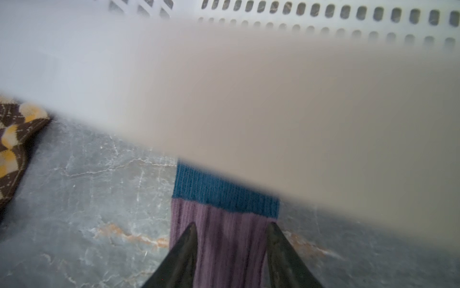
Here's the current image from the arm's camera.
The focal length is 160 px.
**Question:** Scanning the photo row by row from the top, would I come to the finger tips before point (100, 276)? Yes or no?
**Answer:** Yes.

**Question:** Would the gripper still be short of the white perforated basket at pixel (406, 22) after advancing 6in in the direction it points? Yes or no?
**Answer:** No.

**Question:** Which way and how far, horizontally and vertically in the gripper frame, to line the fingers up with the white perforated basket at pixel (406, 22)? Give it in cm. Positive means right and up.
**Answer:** +11.0, +10.4

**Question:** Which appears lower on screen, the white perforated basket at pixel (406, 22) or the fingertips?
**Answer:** The fingertips.

